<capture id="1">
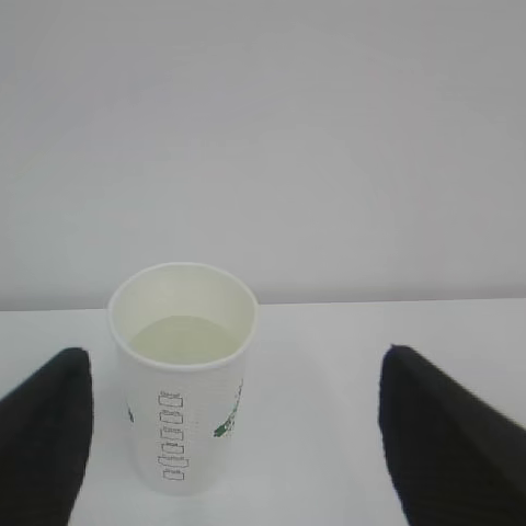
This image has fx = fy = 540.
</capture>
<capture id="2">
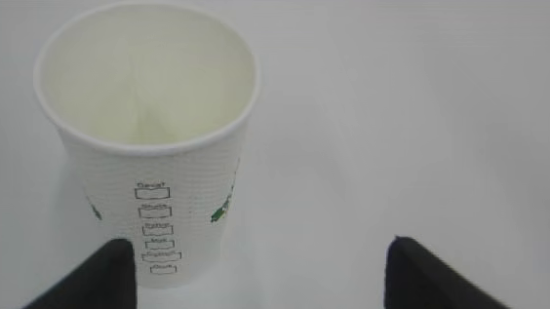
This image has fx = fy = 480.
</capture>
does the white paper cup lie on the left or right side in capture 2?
Left
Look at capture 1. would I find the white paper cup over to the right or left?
Left
